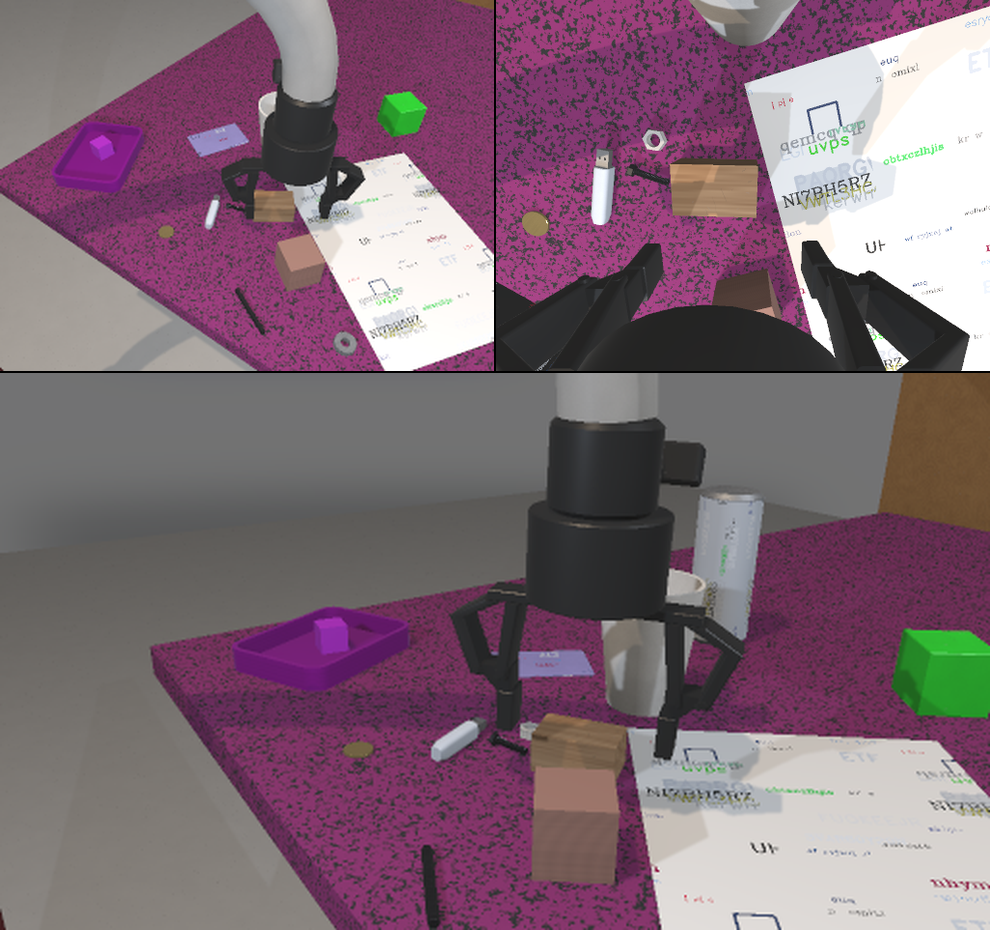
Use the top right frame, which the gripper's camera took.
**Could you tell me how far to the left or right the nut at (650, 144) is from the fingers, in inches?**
left 2.2 in

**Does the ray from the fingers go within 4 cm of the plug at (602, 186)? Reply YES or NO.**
NO

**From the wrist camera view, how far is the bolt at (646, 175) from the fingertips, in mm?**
82 mm

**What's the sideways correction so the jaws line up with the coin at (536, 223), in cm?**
left 15.0 cm

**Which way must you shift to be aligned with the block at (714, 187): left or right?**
left

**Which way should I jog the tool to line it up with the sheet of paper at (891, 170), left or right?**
right

